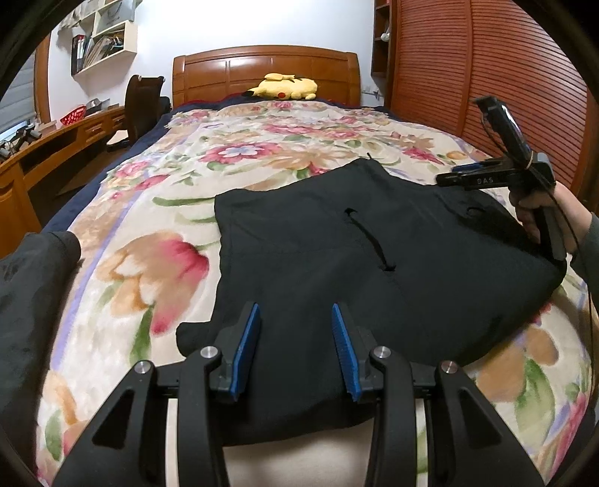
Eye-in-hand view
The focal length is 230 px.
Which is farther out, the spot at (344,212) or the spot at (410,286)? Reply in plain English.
Looking at the spot at (344,212) and the spot at (410,286), the one further back is the spot at (344,212).
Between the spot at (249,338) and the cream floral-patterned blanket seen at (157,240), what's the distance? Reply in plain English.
As the crow flies, the spot at (249,338) to the cream floral-patterned blanket seen at (157,240) is 226 mm.
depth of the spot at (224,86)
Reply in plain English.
Measured from the camera, the spot at (224,86) is 1256 mm away.
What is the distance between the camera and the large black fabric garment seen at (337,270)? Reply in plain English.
The large black fabric garment seen at (337,270) has a depth from the camera of 163 mm.
